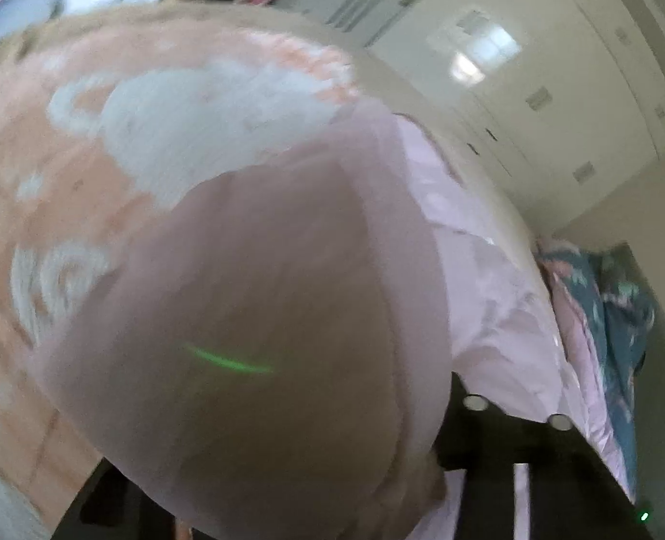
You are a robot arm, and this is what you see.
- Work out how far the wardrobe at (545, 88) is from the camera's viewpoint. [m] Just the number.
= 1.54
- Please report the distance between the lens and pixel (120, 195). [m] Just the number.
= 0.15
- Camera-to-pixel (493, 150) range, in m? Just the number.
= 2.06
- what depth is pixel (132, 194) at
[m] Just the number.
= 0.15
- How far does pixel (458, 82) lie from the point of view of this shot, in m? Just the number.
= 1.82
